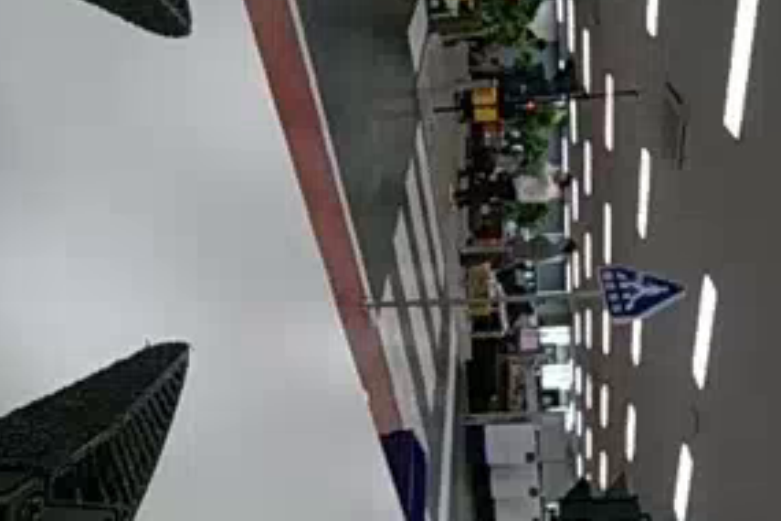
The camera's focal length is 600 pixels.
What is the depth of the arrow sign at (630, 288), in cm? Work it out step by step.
Physical size: about 40.7 cm
Edges: (602, 298), (665, 278)
Apparent size = sqrt((665 - 602)^2 + (298 - 278)^2) = 66 px
Distance = focal length * physical size / apparent size = 600 * 40.7 / 66 = 370.0 cm
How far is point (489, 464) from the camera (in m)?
7.93
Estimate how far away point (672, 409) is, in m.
6.22
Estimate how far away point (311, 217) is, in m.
3.09
